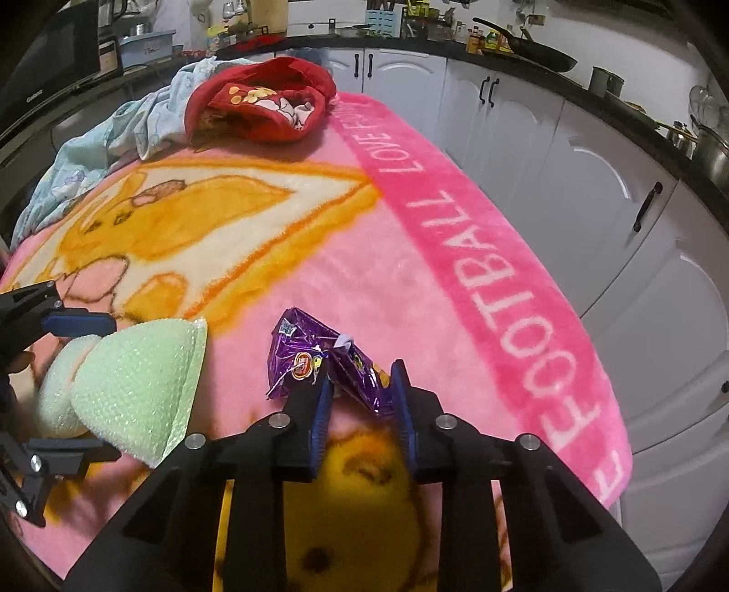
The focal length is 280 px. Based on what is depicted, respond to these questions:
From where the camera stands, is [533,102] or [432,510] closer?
[432,510]

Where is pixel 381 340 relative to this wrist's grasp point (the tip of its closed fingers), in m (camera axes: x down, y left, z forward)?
(-0.014, -0.010, 0.022)

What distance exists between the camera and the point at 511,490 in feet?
0.183

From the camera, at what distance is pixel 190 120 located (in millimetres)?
285

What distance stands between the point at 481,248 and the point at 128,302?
276 mm

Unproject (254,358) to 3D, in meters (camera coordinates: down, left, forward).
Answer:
(0.032, 0.057, 0.140)

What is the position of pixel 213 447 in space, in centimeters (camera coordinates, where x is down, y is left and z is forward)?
(4.4, 4.4, 6.5)

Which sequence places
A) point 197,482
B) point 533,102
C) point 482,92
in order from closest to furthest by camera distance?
point 197,482 < point 533,102 < point 482,92

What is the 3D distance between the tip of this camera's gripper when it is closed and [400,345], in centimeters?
3.1

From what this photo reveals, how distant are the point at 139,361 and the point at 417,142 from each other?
1.255 feet

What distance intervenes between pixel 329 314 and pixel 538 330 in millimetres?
137

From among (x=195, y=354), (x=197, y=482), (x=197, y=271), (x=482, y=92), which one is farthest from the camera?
(x=482, y=92)

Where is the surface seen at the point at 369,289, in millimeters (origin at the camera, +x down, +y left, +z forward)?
(-6, -5, 172)

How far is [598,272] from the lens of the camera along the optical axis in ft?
1.605

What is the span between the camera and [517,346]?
0.152 meters

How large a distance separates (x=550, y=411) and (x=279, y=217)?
0.776 ft

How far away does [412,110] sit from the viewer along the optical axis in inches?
45.95

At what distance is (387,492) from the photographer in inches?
4.06

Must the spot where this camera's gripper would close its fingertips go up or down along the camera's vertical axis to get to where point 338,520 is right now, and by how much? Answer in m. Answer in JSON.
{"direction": "down", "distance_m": 0.061}

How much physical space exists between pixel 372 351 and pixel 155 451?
121 millimetres

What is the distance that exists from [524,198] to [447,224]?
2.418 ft

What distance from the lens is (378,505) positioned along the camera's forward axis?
99mm

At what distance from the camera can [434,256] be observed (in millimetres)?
194

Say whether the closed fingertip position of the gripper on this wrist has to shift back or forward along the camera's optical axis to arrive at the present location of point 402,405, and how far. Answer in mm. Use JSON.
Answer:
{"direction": "back", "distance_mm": 40}

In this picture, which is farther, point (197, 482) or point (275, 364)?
point (275, 364)

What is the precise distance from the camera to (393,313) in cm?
16.3
